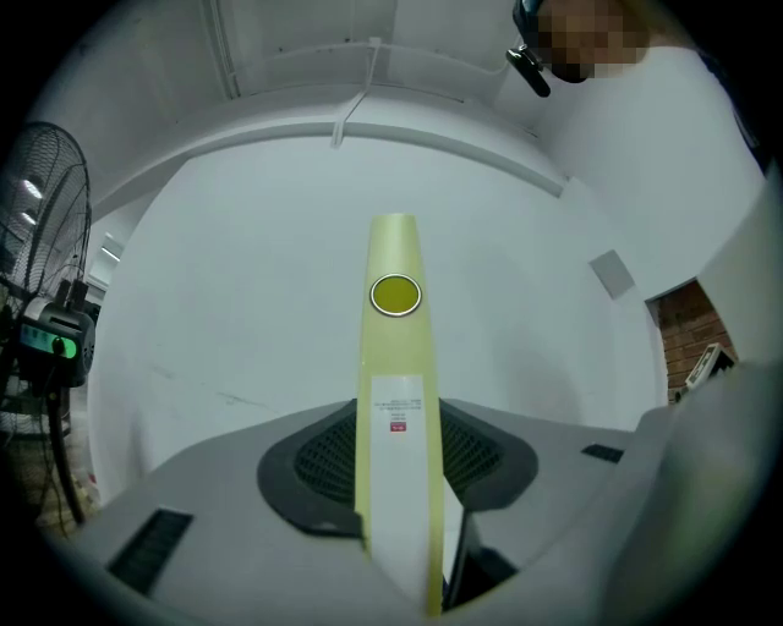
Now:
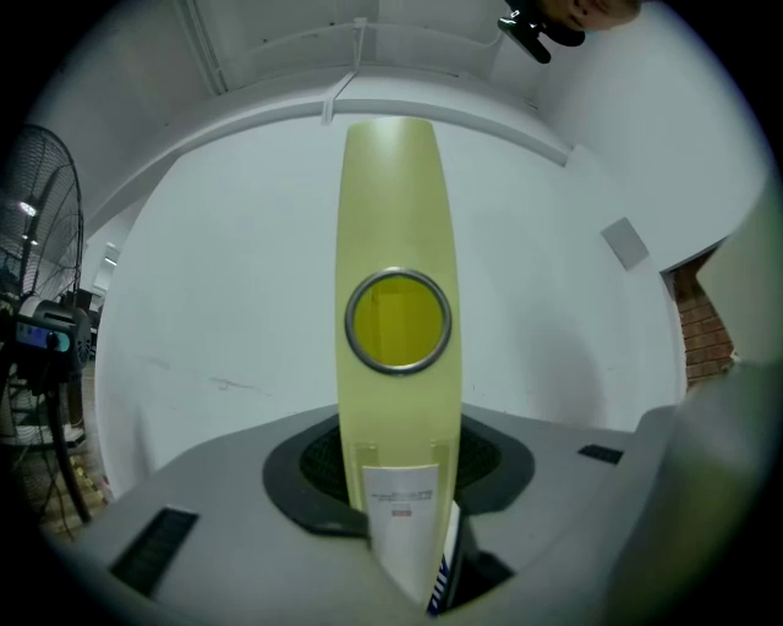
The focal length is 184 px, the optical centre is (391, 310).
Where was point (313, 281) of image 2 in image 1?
[319, 306]
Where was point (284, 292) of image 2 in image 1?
[291, 314]
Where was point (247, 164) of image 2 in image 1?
[255, 178]
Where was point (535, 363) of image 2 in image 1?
[515, 386]
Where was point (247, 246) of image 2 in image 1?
[255, 265]
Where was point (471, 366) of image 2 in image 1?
[457, 388]
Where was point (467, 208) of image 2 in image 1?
[462, 241]
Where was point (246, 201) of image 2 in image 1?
[254, 217]
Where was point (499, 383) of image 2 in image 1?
[482, 403]
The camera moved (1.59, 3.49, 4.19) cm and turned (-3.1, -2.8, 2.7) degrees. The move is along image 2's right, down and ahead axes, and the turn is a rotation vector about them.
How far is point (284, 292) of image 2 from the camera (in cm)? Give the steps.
Same point in image 1: (291, 314)
Lens distortion: too large to triangulate
Estimated depth ≈ 34.3 cm
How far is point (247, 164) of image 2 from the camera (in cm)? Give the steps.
Same point in image 1: (255, 178)
Lens distortion: too large to triangulate
Estimated depth ≈ 45.0 cm
